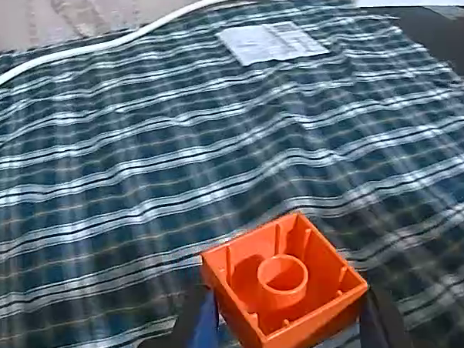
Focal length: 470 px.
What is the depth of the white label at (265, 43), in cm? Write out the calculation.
True size ≈ 7.9 cm
Opposite edges: (227, 47), (314, 39)
Apparent size = √((314 − 227)² + (47 − 39)²) = 87 px
Depth = focal length × true size / apparent size = 470 × 7.9 / 87 = 42.7 cm
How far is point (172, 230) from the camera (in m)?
0.234
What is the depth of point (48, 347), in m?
0.179
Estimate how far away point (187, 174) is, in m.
0.270
